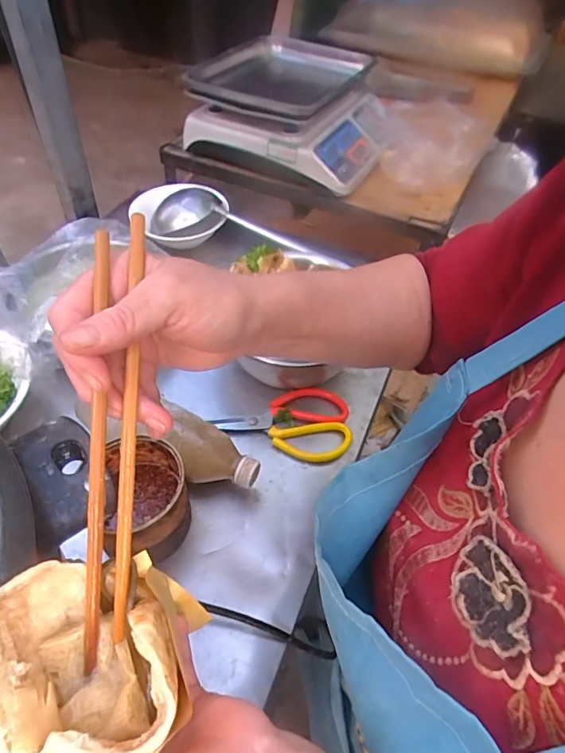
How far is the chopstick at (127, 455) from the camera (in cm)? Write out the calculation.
Endpoints: (138, 214), (119, 644)
Actual size ≈ 21.4 cm
Apparent size = √((138 − 119)² + (644 − 214)²) = 430 px
Focal length ≈ 470 px
Depth = focal length × actual size / apparent size = 470 × 21.4 / 430 = 23.4 cm
